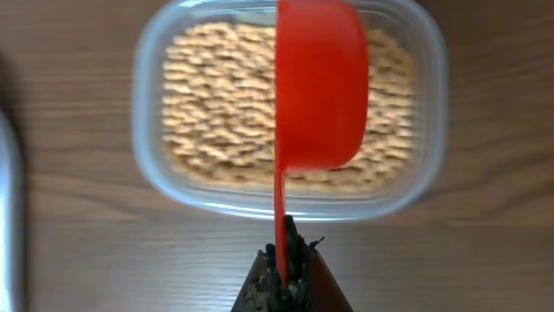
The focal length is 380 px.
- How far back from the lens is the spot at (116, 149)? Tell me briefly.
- Along the camera's viewing axis, the spot at (116, 149) is 28.6 centimeters out.
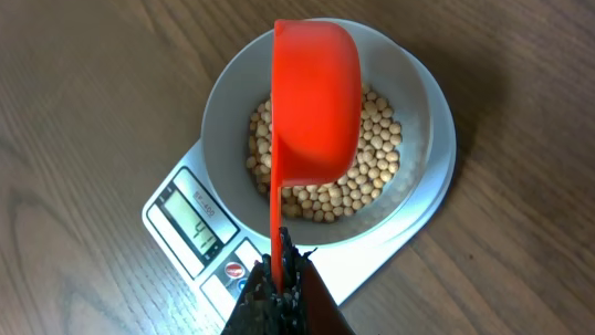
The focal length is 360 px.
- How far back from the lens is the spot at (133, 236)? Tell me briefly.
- Along the camera's viewing axis, the spot at (133, 236) is 29.4 centimeters out.
